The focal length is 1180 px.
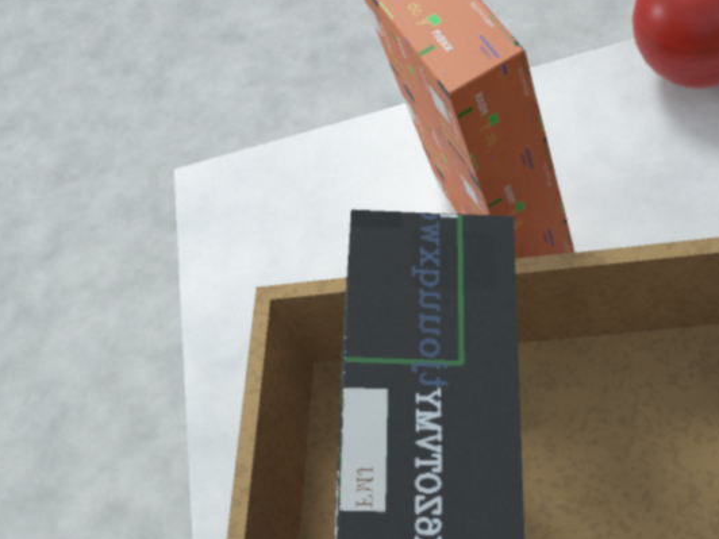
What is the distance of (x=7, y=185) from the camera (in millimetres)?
1967

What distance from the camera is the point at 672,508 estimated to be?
57.3 centimetres

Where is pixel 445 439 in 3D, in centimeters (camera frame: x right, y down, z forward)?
(3.0, 5.9, 41.1)

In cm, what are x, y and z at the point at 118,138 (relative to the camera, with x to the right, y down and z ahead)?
(-39.1, -21.3, 195.4)

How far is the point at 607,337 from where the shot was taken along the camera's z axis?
0.632 meters

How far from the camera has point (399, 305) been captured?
43.2 cm

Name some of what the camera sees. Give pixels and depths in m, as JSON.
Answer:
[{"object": "box", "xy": [468, 96], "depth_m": 0.525}]

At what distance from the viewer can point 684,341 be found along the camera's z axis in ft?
2.026

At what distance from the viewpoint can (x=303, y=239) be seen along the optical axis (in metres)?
0.729

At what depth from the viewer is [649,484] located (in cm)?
58.3

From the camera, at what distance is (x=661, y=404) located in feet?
1.977

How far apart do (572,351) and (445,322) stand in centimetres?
22.1
